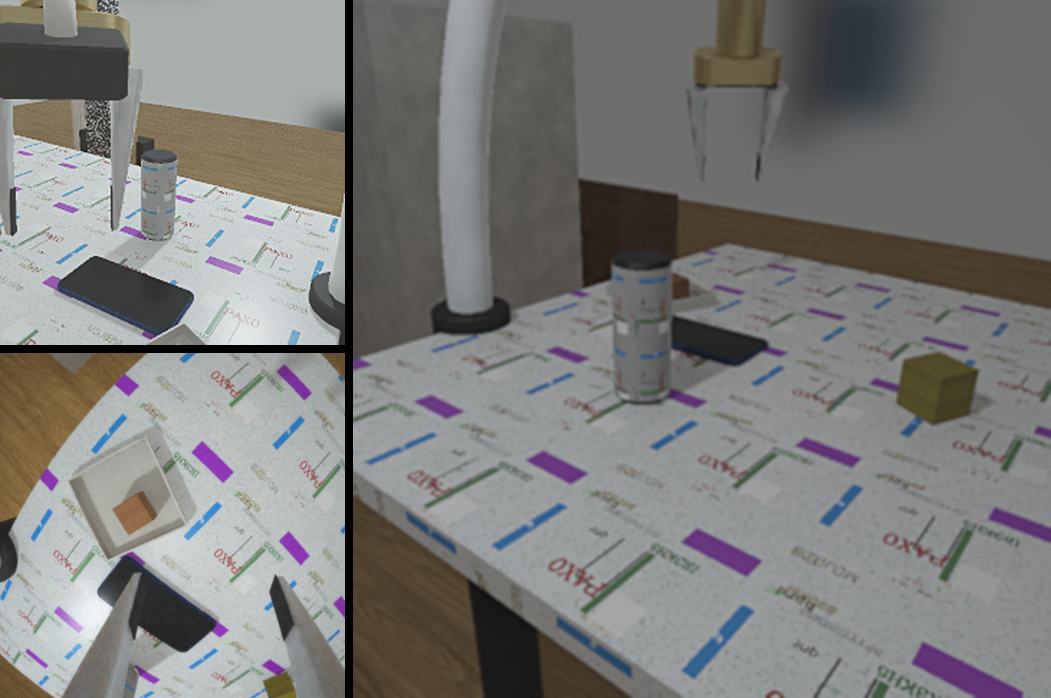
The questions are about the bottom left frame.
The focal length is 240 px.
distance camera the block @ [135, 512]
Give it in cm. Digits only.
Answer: 24.2
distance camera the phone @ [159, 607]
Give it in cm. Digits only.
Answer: 29.6
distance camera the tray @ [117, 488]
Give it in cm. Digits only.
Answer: 27.1
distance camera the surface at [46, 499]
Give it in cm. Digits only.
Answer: 28.3
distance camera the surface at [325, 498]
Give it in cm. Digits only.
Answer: 25.9
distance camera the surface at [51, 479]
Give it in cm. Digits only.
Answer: 27.7
